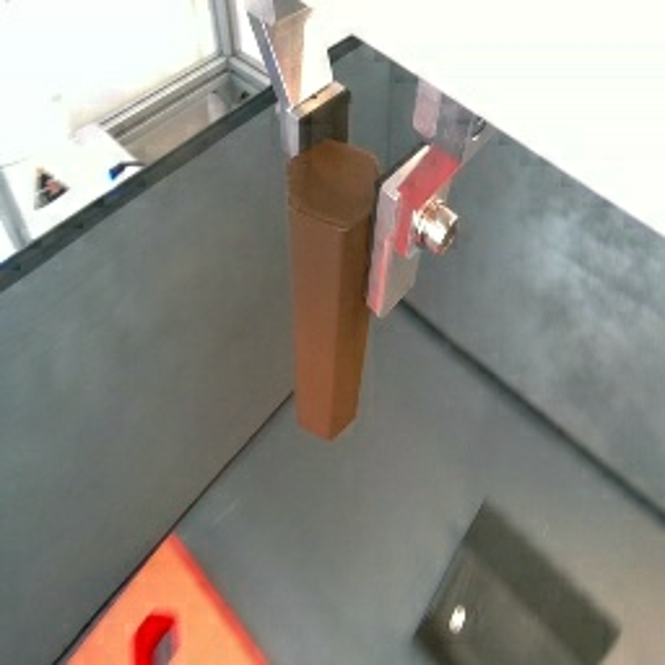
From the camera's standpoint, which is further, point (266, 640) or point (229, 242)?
point (229, 242)

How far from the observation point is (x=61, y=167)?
17.87 inches

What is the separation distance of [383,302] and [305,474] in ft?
1.005

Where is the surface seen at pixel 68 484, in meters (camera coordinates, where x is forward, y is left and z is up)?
(0.337, 0.214, -0.094)

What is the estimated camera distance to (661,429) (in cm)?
38.7

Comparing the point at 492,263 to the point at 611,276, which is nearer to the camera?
the point at 611,276

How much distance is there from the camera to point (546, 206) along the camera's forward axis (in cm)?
43.6

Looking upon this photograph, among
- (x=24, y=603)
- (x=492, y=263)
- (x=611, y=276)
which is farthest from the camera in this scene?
(x=492, y=263)

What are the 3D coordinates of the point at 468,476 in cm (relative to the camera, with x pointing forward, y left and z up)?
(41.3, -14.7, -10.8)

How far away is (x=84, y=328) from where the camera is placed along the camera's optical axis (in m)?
0.344

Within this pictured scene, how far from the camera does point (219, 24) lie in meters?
0.858

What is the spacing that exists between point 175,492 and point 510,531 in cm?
30.6

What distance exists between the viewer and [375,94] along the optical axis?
0.515 meters

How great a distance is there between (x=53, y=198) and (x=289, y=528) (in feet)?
1.241

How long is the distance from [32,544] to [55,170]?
0.984ft

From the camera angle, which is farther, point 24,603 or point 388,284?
point 24,603

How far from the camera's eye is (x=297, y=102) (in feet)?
0.426

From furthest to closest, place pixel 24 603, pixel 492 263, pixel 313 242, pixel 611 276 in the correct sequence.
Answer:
pixel 492 263
pixel 611 276
pixel 24 603
pixel 313 242

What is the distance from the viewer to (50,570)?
33.0 cm

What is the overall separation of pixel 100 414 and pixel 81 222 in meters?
0.125

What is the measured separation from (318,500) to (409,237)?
323mm

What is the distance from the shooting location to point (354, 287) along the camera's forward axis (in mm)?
137

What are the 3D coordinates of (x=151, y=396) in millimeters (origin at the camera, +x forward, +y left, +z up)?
(373, 159, -42)
